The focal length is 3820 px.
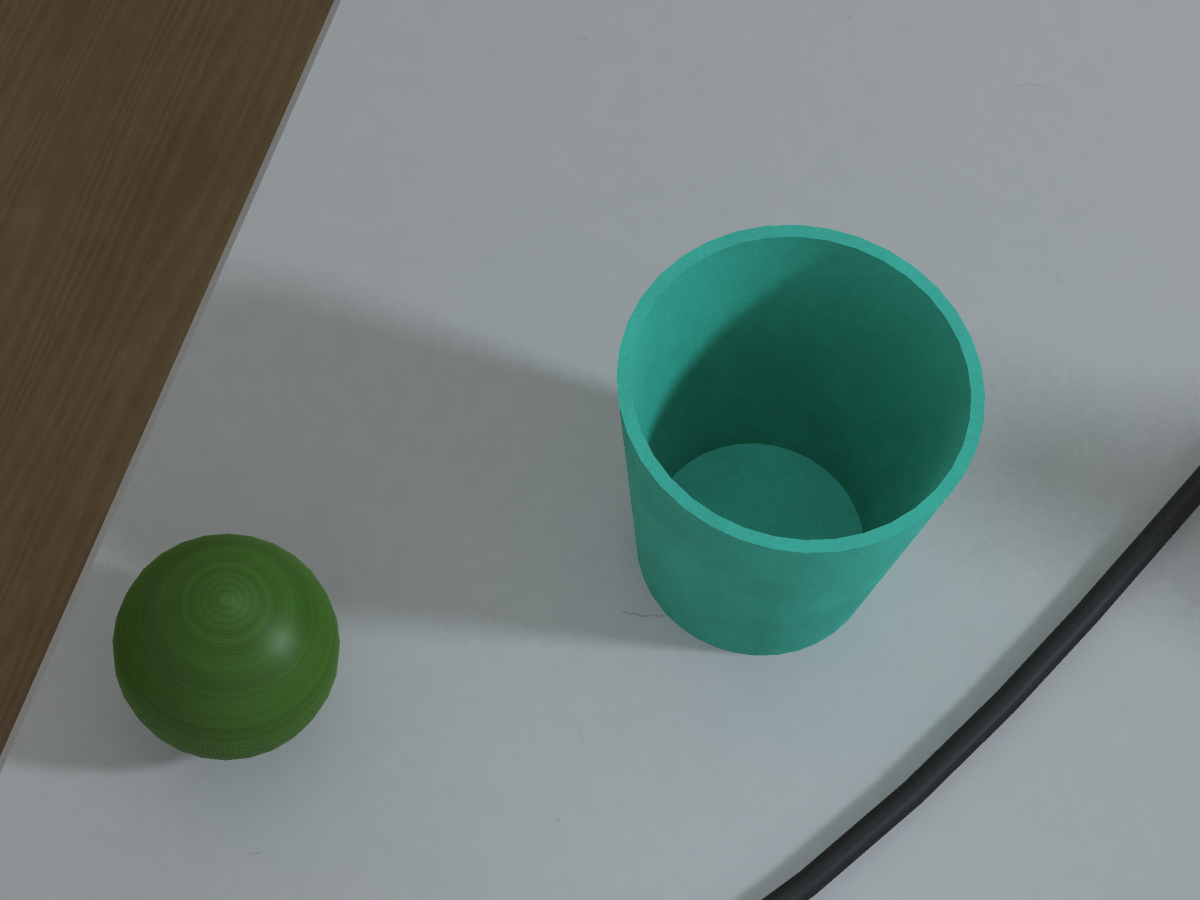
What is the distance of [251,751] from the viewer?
82.7cm

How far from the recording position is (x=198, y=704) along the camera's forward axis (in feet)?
2.672

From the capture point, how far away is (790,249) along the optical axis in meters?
0.835

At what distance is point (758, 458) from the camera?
892 millimetres

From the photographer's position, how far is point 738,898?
0.846m

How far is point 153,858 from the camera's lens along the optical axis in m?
0.839

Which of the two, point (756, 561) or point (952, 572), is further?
point (952, 572)

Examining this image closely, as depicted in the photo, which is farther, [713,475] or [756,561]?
[713,475]

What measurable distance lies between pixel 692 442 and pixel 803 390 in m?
0.029

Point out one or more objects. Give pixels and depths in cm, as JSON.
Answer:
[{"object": "ball", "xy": [226, 646], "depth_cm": 81.1}]

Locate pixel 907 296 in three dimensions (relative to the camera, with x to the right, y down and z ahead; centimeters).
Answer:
(6.7, -3.3, 83.4)

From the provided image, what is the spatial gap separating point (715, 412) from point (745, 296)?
4.2 centimetres

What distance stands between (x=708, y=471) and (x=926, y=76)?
0.127 m

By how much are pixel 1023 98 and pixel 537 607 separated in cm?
18.7

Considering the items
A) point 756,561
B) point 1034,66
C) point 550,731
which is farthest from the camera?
point 1034,66

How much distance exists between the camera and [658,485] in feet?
2.633

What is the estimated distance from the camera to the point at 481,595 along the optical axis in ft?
2.868

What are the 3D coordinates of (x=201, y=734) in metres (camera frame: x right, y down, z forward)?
(-0.085, 0.061, 0.820)
